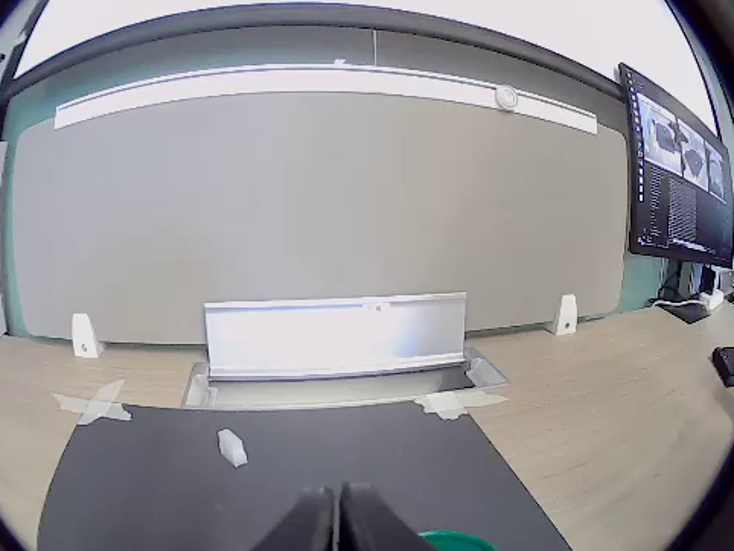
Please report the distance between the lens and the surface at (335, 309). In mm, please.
Estimated at 498mm.
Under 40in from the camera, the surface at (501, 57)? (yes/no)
Yes.
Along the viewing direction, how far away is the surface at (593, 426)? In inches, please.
I'd estimate 13.3in.
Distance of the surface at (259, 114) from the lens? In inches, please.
16.7in or so.
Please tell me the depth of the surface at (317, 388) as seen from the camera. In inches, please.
It's 18.6in away.
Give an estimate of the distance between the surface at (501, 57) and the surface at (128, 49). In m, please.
I get 0.511m.
